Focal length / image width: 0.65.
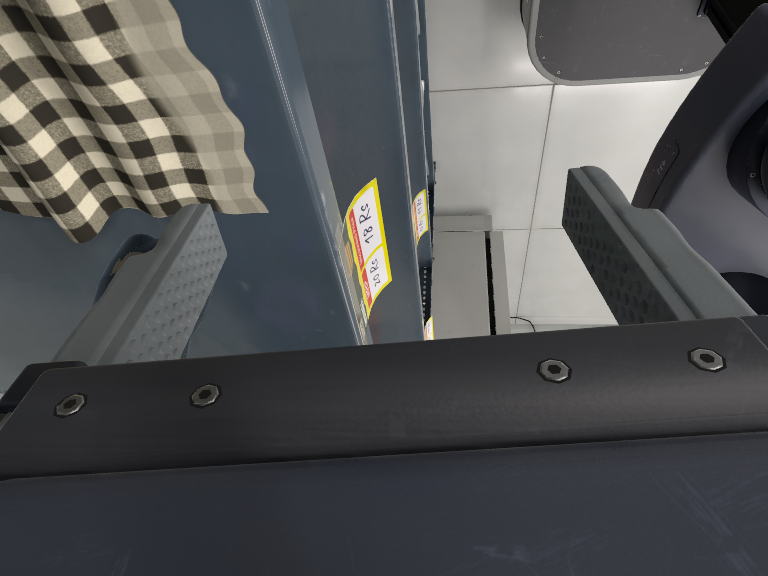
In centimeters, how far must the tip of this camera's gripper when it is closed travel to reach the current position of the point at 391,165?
57.5

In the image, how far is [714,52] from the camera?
43.58 inches

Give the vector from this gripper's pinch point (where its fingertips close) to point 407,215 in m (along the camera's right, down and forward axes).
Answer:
(0.036, -0.090, 0.631)

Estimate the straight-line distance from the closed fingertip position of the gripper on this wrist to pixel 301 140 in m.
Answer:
0.088

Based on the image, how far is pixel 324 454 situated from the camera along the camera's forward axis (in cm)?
6.5

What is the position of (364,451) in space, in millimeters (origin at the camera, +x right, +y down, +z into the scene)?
(-3, 21, 65)

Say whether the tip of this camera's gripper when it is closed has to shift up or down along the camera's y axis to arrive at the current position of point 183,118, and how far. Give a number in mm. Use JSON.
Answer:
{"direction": "up", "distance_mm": 50}

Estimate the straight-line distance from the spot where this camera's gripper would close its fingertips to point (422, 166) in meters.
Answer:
1.066

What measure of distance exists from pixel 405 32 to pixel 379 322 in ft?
1.844

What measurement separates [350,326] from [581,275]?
1.980 m

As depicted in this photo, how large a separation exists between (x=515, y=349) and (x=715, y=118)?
1.711ft

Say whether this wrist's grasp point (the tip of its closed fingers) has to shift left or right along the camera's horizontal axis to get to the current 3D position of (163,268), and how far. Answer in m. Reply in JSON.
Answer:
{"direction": "left", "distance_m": 0.058}

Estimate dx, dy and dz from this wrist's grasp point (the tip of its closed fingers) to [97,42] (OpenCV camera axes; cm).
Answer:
(-11.0, -6.9, 2.9)

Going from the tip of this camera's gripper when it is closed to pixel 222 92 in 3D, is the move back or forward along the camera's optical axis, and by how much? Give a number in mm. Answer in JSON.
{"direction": "forward", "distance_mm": 48}

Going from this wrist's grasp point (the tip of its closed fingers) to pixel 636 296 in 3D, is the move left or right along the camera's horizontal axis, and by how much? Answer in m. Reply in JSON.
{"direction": "right", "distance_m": 0.055}

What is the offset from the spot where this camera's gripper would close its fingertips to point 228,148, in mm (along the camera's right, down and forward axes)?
(-73, -40, 70)

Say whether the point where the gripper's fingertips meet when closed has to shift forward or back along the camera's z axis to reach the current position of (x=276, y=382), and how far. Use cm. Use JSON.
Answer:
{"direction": "back", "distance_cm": 8.7}

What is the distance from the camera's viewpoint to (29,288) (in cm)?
34.2

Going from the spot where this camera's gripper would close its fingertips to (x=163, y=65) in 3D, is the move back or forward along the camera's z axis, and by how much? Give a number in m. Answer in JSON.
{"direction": "forward", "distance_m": 0.039}

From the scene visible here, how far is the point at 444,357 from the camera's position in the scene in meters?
0.075
